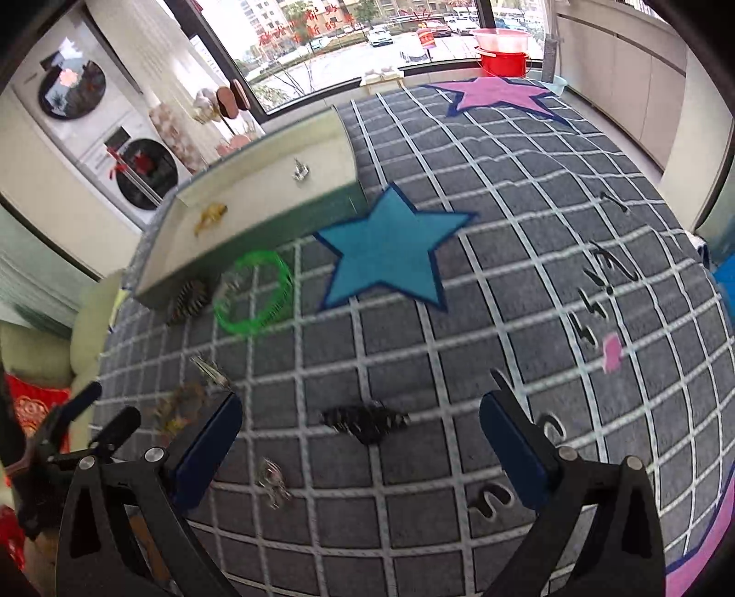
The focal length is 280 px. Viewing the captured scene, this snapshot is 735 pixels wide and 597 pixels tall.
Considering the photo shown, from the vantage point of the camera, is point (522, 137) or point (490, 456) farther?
point (522, 137)

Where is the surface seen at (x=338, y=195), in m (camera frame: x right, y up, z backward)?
(-0.016, 0.093, -0.208)

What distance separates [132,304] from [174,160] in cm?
168.0

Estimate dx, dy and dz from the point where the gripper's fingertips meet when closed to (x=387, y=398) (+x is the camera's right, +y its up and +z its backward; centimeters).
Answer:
(1.5, -1.2, -2.7)

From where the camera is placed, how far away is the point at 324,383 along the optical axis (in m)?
0.17

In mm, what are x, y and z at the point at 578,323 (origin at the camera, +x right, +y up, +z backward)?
(133, -6, -135)

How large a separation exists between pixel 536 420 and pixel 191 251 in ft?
1.24

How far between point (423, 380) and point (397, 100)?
15.37 inches

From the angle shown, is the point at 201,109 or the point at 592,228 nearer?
the point at 592,228

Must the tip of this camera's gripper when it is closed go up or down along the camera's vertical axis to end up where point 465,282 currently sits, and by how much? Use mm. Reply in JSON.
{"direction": "up", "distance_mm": 57}

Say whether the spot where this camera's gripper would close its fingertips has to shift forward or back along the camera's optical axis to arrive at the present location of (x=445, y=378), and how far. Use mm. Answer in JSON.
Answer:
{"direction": "forward", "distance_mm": 22}

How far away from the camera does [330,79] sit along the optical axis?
1.45 meters

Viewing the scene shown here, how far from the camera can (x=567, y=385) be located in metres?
0.12

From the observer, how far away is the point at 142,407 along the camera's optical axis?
222mm

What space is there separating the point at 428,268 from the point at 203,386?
0.20 meters

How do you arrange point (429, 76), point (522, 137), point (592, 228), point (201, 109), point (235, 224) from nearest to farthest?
point (592, 228), point (522, 137), point (235, 224), point (201, 109), point (429, 76)

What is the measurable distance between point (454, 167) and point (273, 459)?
0.28 m

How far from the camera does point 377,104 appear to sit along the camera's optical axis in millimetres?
334

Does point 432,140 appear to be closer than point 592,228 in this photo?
No

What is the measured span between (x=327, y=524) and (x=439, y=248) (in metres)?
0.19

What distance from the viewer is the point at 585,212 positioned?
16.1 centimetres

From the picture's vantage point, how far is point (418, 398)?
5.93 inches

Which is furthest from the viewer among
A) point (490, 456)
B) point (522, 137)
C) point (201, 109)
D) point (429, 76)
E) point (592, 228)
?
point (429, 76)

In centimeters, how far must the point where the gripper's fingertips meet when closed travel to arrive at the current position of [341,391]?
4.1

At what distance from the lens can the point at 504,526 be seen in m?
0.10

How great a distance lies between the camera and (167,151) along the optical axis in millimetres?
1284

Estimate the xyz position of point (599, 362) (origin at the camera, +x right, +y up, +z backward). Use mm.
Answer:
(141, -28, -120)
